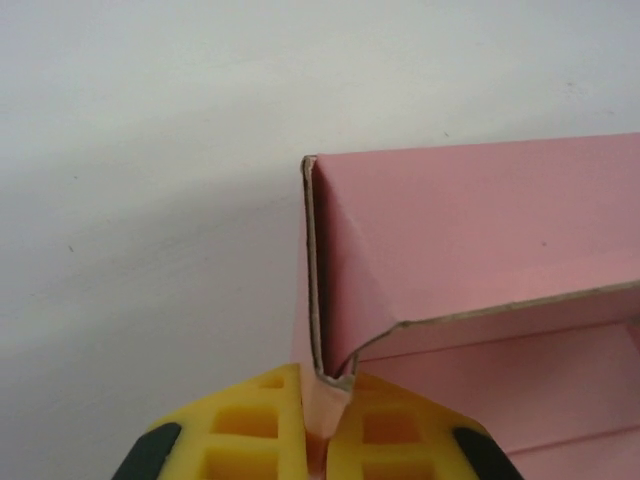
Input: How far is the spot at (149,376) away from the spot at (54,62) (centimetres)? No need to be exact. Just the number.
Output: 18
Input: Determine whether the spot at (626,231) or the spot at (54,62) is closer to the camera.
Output: spot at (626,231)
Input: Find the depth of the spot at (134,405). I need it in centimetres. No need to be exact. Just the number.
Output: 13
